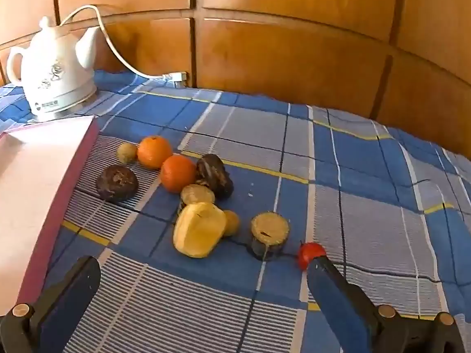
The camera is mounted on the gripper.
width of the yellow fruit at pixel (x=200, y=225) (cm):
3.9
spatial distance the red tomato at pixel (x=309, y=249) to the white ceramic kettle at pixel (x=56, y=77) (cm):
45.7
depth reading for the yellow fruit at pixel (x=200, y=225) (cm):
20.3
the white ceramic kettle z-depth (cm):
36.3
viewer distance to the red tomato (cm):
19.3
